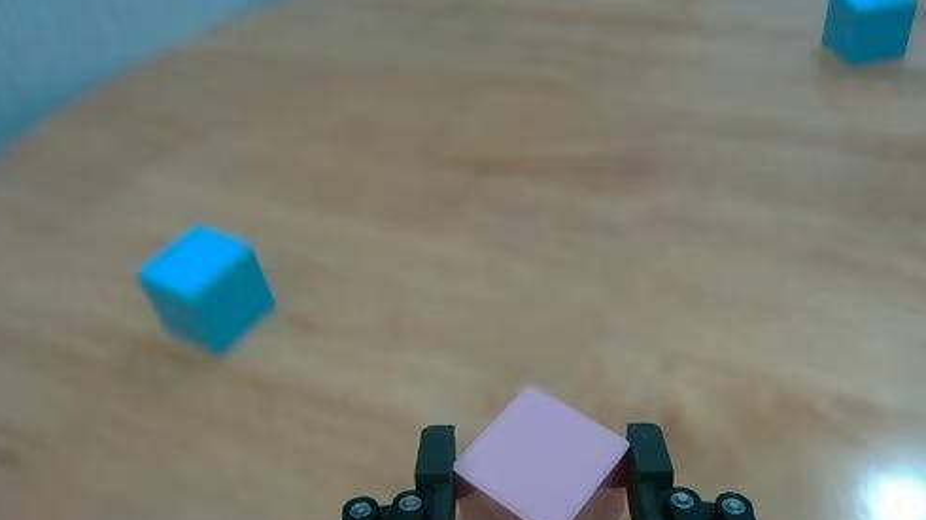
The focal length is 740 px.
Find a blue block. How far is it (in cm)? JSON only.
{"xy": [205, 284], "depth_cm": 25.1}
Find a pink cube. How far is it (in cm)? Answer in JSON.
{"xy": [545, 498], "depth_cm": 16.2}
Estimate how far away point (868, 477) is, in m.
0.202
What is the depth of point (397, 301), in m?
0.278
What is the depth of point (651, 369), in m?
0.239
